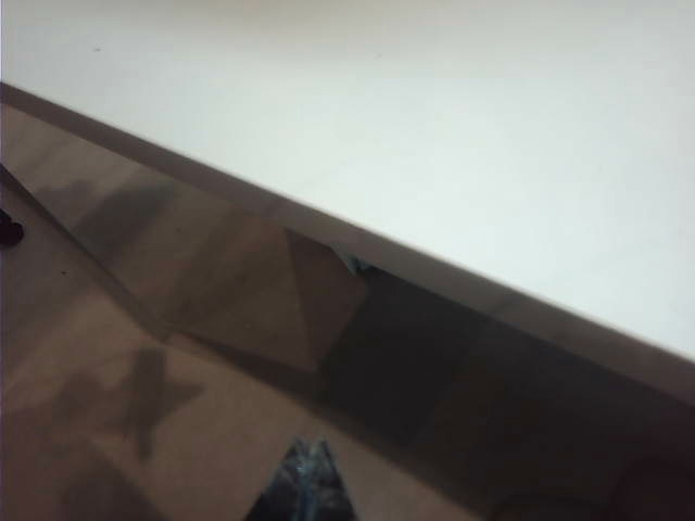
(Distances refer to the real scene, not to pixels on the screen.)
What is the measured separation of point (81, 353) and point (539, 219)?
1201 mm

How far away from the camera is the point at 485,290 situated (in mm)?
162

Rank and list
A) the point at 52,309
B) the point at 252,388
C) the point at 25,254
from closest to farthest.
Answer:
the point at 252,388 < the point at 52,309 < the point at 25,254

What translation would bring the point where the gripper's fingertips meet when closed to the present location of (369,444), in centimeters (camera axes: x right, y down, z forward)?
(3.8, 29.8, 79.7)

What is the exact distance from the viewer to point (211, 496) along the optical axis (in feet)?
2.94

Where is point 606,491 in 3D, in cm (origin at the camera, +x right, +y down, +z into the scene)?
(40.0, 36.8, 78.4)

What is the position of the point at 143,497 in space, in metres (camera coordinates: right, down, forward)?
(-0.389, 0.443, 0.920)

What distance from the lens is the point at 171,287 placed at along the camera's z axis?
1.19 m

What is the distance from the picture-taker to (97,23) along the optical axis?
308 millimetres

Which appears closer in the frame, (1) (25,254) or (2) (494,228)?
(2) (494,228)

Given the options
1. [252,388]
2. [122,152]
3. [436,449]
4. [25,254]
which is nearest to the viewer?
[122,152]

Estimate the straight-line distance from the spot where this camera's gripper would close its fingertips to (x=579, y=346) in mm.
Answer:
101

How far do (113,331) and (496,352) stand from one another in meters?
0.85

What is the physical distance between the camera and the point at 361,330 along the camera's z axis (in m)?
1.03

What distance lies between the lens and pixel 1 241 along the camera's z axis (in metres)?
1.36

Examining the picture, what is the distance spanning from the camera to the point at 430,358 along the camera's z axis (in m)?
0.97

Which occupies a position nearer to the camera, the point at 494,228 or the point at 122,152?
the point at 494,228

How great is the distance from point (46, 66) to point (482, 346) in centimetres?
85.5

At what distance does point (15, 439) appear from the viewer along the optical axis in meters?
1.04

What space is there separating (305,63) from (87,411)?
1048 millimetres

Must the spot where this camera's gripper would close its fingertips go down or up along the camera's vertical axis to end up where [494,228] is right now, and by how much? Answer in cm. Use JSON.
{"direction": "up", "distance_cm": 4.8}

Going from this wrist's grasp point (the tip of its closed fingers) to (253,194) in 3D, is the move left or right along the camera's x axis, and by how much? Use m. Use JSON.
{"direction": "left", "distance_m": 0.033}

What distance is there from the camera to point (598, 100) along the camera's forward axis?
7.81 inches

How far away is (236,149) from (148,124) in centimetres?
5.4

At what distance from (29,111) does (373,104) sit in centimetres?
20.8

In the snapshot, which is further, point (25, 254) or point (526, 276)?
point (25, 254)

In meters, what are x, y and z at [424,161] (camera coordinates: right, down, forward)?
(0.028, -0.039, 0.195)
